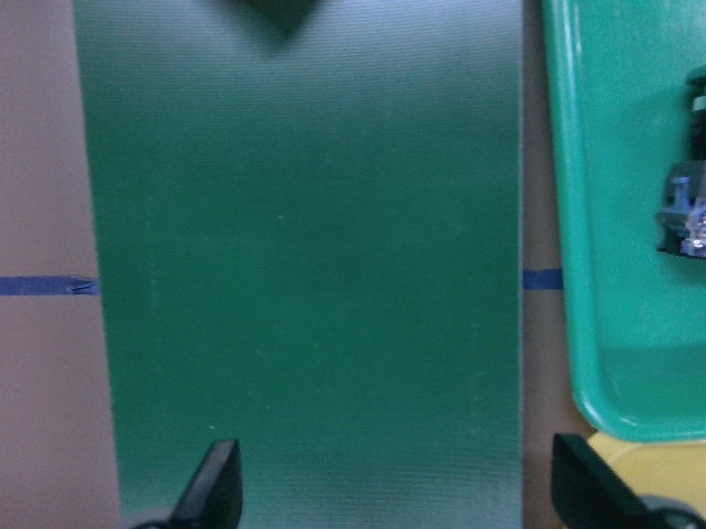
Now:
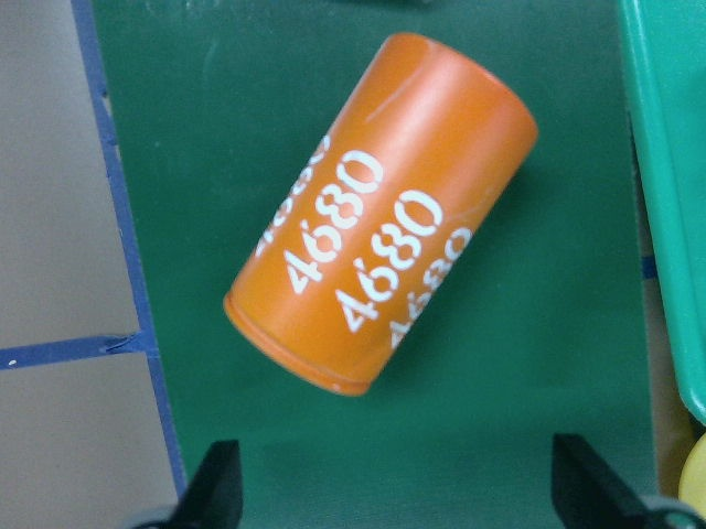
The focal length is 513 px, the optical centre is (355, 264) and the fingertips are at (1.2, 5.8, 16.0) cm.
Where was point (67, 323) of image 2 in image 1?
[41, 261]
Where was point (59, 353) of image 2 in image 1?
[30, 287]
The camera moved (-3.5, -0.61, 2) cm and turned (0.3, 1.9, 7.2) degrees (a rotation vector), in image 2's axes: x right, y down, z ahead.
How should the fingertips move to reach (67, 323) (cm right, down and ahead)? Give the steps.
Same point in image 1: (41, 261)
Lens distortion: small
Without the rotation = (41, 261) rotated by (-0.3, -1.9, -7.2) degrees = (19, 305)
Shift in x = 19 - 67 = -48 px
Pixels from centre = 19 - 355 = -336 px
Depth = (focal length * move right - pixels from centre * move ahead) / shift = (513 * (-3.5) - (-336) * 2) / (-48) = (-1795.5 - (-672)) / (-48) = -1123.5 / (-48) = 23.4 cm
Right of the camera = (x - centre x) * depth / focal length = (67 - 355) * 23.4 / 513 = -13.1 cm
Down from the camera = (y - centre y) * depth / focal length = (323 - 264) * 23.4 / 513 = 2.7 cm
From the fingertips = (right, down, depth) - fingertips = (-13.1, 2.7, 23.4) - (1.2, 5.8, 16.0) = (-14.3, -3.1, 7.4) cm
Between the fingers? no
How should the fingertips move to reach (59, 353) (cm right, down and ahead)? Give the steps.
Same point in image 1: (30, 287)
Lens distortion: small
Without the rotation = (30, 287) rotated by (-0.3, -1.9, -7.2) degrees = (11, 333)
Shift in x = 11 - 59 = -48 px
Pixels from centre = 11 - 355 = -344 px
Depth = (focal length * move right - pixels from centre * move ahead) / shift = (513 * (-3.5) - (-344) * 2) / (-48) = (-1795.5 - (-688)) / (-48) = -1107.5 / (-48) = 23.1 cm
Right of the camera = (x - centre x) * depth / focal length = (59 - 355) * 23.1 / 513 = -13.3 cm
Down from the camera = (y - centre y) * depth / focal length = (353 - 264) * 23.1 / 513 = 4.0 cm
From the fingertips = (right, down, depth) - fingertips = (-13.3, 4.0, 23.1) - (1.2, 5.8, 16.0) = (-14.5, -1.8, 7.1) cm
Between the fingers? no
